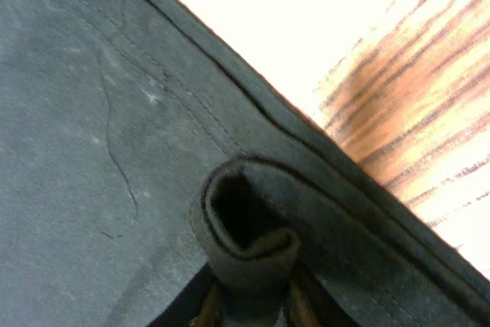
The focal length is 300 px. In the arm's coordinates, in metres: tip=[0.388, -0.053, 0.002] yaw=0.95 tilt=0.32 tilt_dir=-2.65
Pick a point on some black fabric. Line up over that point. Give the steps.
Black fabric: pixel (117, 103)
Spot straight below the gripper: (252, 270)
Gap right in the image ~ -0.055 m
Gap up in the image ~ 0.051 m
Image right, in the arm's axes = (cos(yaw), sin(yaw)) = (cos(0.95), sin(0.95)) = (0.582, 0.813)
Image up, in the arm's axes = (-sin(yaw), cos(yaw)) = (-0.813, 0.582)
Move = gap right * image right + gap up * image up = -0.055 * (0.582, 0.813) + 0.051 * (-0.813, 0.582) = (-0.073, -0.015) m
Goal = tip + move = (0.388, -0.053) + (-0.073, -0.015) = (0.315, -0.068) m
Distance to move = sqrt((-0.073)**2 + (-0.015)**2) = 0.075 m
Already lined up (within 0.02 m)? 0.075 >= 0.02, so no
